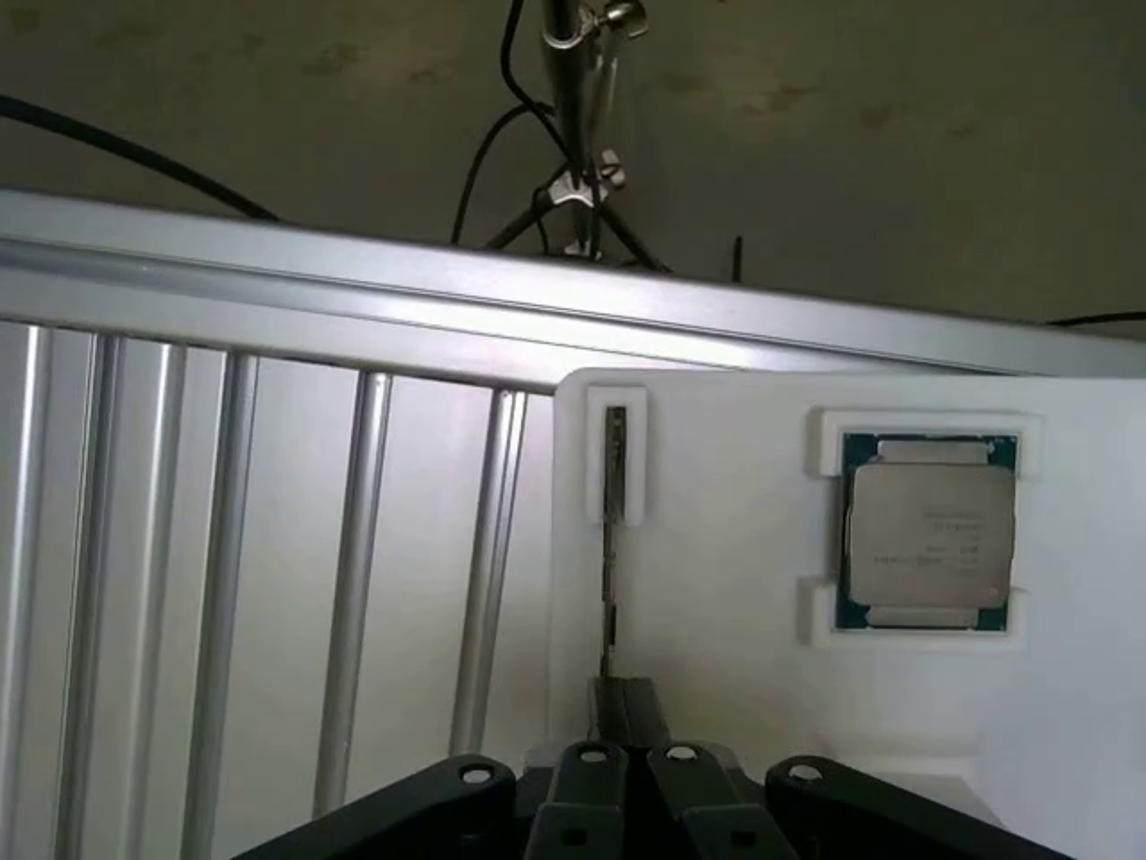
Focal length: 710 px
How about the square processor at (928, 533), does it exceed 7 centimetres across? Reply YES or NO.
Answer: NO
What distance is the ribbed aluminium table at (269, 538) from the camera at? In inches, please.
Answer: About 8.2 inches
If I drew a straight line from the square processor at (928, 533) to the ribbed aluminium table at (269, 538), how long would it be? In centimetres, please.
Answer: About 18.4 centimetres
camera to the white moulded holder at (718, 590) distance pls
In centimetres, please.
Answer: About 19.7 centimetres
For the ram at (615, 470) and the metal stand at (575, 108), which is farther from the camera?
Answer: The metal stand
